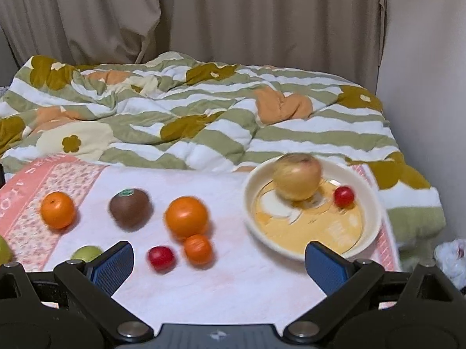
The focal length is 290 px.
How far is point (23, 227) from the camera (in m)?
0.40
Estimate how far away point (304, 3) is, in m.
1.20
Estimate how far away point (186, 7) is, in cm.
128.4
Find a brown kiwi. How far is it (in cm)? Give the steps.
Position in the image: (130, 208)
Endpoints: (120, 191), (143, 226)
Apparent size = sqrt((143 - 120)^2 + (226 - 191)^2) = 42 px
Physical size ≈ 5.9 cm
Distance = focal length * physical size / apparent size = 290 * 5.9 / 42 = 40.7 cm
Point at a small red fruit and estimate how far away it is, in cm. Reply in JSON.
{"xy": [344, 196], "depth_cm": 39.4}
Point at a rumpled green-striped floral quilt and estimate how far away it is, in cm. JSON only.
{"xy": [173, 112], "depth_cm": 103.0}
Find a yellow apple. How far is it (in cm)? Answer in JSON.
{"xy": [297, 178], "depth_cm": 38.0}
